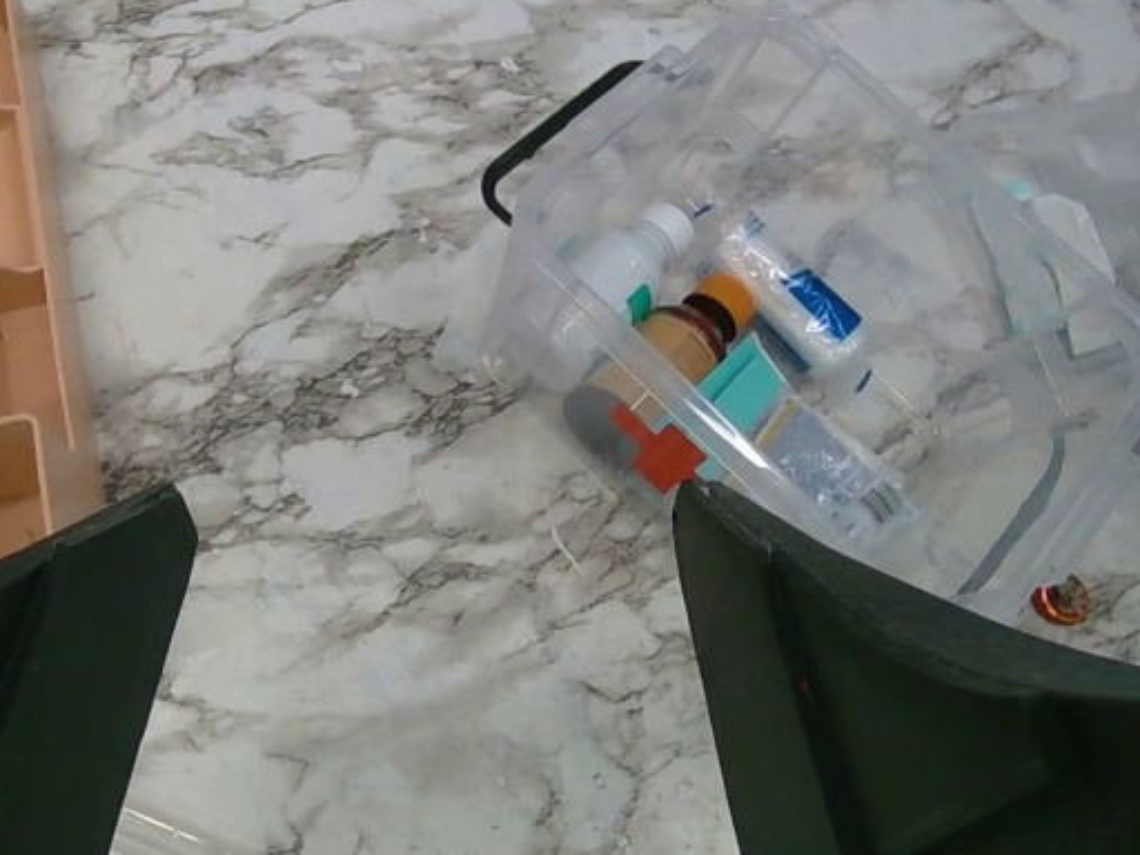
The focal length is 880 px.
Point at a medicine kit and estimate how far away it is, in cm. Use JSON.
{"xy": [922, 381], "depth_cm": 44.2}
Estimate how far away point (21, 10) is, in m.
0.416
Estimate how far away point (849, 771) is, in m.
0.084
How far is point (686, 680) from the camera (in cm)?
37.6
